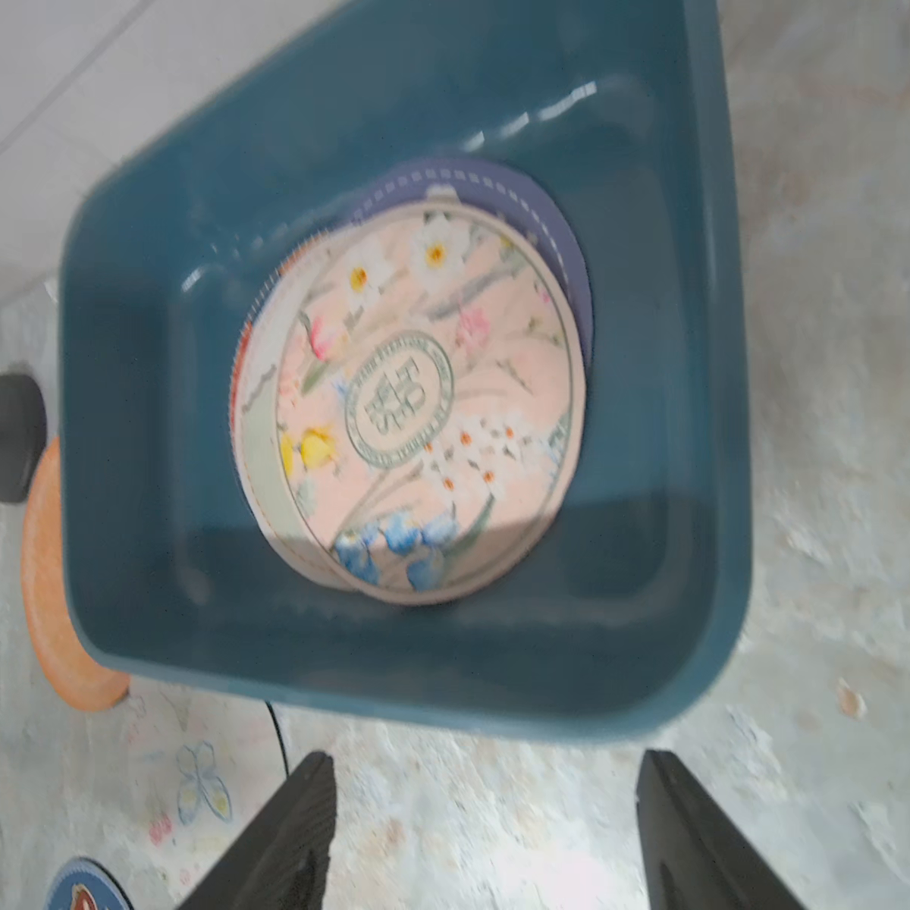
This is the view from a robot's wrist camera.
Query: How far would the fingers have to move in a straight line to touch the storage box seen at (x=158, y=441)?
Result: 33.4cm
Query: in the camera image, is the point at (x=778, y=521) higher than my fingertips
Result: yes
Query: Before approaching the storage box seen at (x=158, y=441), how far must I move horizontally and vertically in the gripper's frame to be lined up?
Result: 22.0cm to the left, 4.3cm down
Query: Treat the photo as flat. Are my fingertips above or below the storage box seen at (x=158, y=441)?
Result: below
